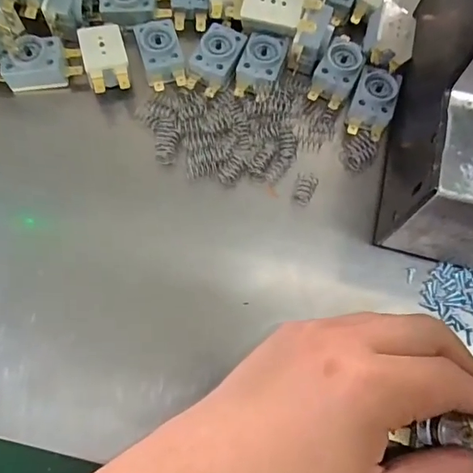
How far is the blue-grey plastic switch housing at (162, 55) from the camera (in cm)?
28.8
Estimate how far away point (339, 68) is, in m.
0.281
